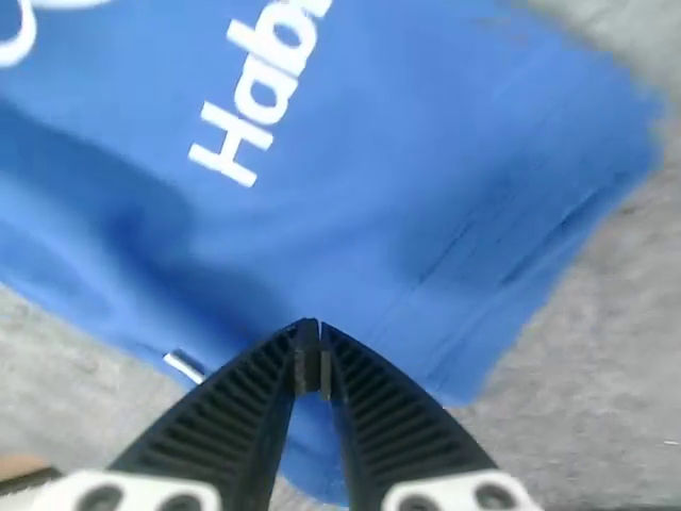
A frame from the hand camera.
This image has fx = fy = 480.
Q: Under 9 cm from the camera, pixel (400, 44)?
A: No
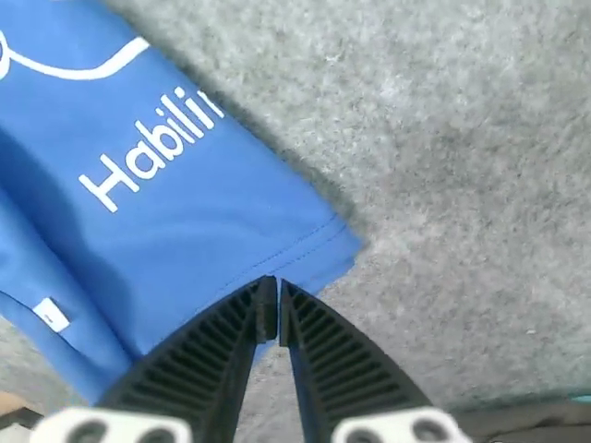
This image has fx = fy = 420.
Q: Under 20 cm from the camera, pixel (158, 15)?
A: Yes
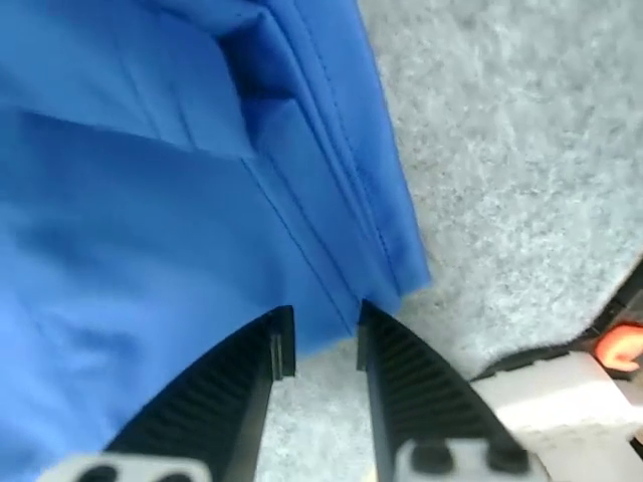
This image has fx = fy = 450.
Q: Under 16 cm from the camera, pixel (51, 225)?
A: Yes
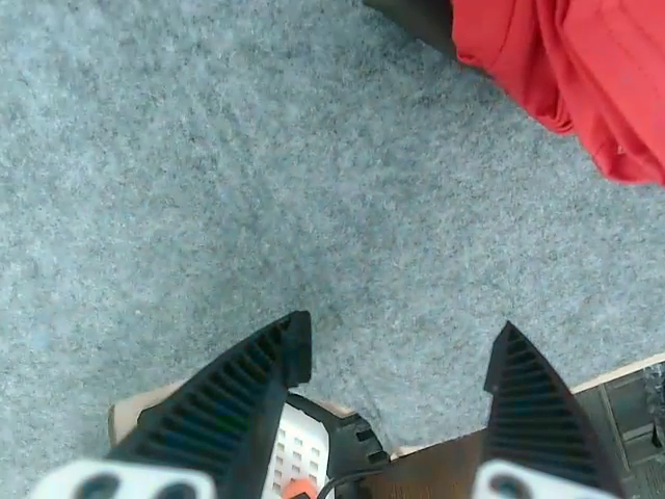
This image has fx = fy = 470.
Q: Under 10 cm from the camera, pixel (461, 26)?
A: No
